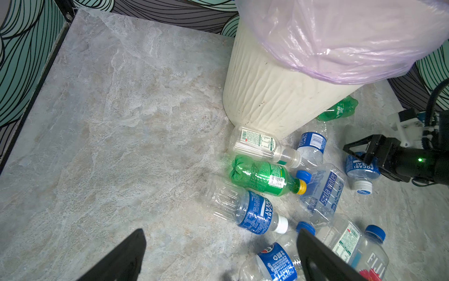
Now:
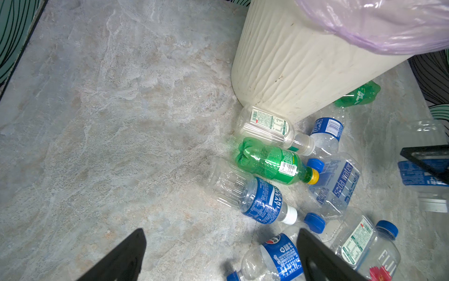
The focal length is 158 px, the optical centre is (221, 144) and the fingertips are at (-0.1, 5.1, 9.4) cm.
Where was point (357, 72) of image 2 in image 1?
[324, 97]
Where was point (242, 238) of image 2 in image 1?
[239, 249]
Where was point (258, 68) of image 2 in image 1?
[244, 95]
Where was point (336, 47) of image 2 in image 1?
[302, 80]
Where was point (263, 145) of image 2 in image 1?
[253, 161]
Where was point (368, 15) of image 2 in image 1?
[320, 59]
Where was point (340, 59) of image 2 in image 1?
[308, 88]
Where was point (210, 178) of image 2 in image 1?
[206, 193]
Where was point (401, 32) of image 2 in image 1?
[348, 70]
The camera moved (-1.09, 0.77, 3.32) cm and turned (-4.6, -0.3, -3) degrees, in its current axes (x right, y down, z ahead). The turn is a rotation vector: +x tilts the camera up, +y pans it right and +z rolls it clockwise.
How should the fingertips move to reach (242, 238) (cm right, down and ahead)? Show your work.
In image 1: (239, 249)
Lens distortion: small
Corrected for the turn = (239, 249) rotated by (4.6, 0.3, 3) degrees = (234, 232)
Disparity in x = 234 - 242 = -8 px, too small to triangulate
Estimated depth ≈ 28.2 cm
Right of the camera ≈ 3.8 cm
Down from the camera ≈ 15.7 cm
Offset = (right, down, depth) - fingertips = (3.8, 15.7, 28.2) - (-0.1, 5.1, 9.4) = (3.9, 10.6, 18.8) cm
Would closing now pinch that exact spot? no
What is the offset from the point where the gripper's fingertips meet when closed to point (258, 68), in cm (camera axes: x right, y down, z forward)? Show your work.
In image 1: (244, 95)
Lens distortion: small, but non-square pixels can throw off triangulation
Estimated depth ≈ 26.5 cm
Right of the camera ≈ 6.3 cm
Down from the camera ≈ -12.0 cm
Offset = (right, down, depth) - fingertips = (6.3, -12.0, 26.5) - (-0.1, 5.1, 9.4) = (6.4, -17.1, 17.1) cm
Would closing now pinch that exact spot? no
